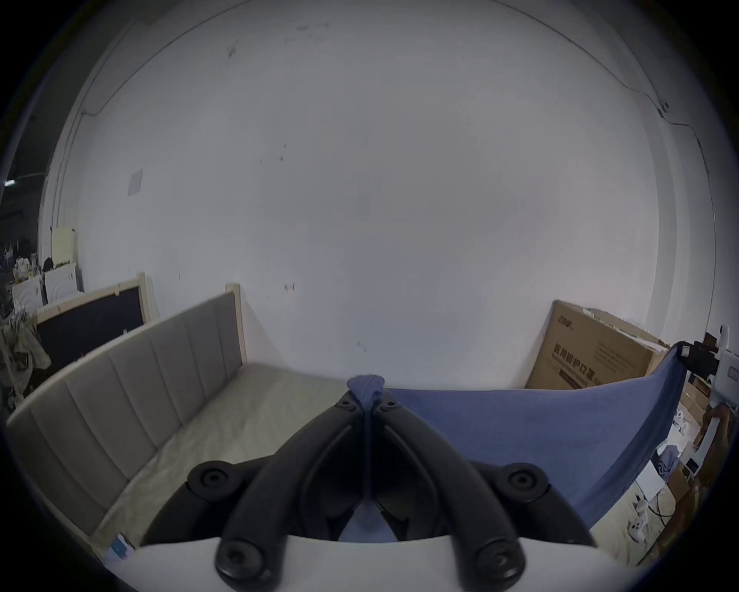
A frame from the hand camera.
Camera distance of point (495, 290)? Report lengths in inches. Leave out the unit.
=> 33.5
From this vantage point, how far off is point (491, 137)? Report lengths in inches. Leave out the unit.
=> 26.7
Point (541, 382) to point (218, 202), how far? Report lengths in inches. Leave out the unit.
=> 72.2
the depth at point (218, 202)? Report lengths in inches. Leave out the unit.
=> 32.7
